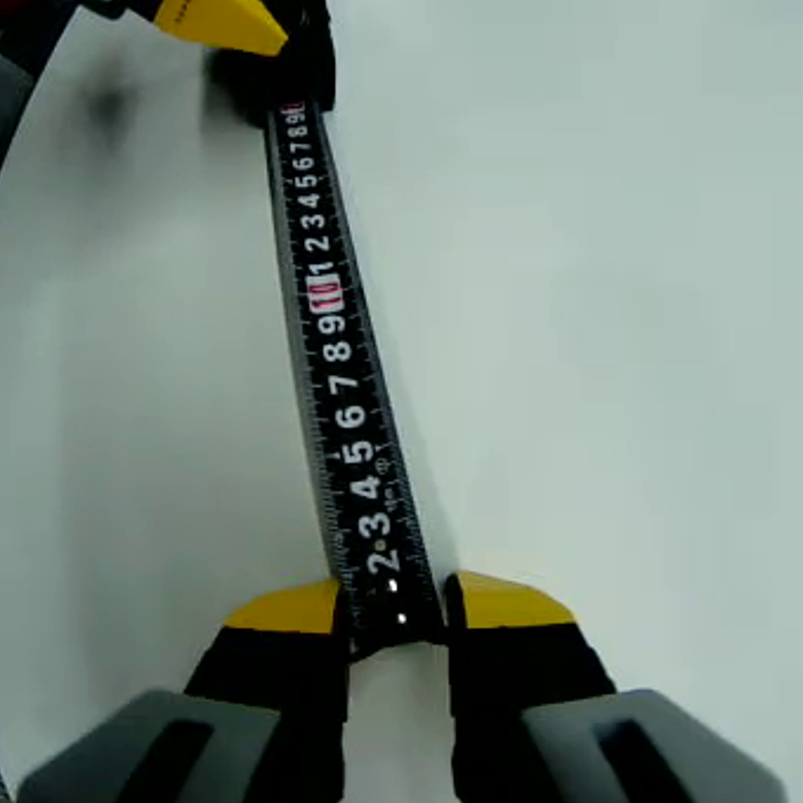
how wide the tape measure is (m)? Use a full sentence.
The span of the tape measure from edge to edge is 0.022 m.
What's the z-distance of the tape measure from the camera (m)? Use a full sentence.
From the viewpoint of this photo, the tape measure is 0.116 m away.
